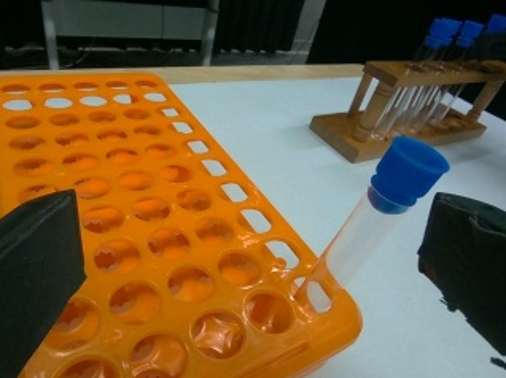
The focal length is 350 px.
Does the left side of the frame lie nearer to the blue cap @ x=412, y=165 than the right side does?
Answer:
no
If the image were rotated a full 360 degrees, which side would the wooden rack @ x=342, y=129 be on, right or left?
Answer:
right
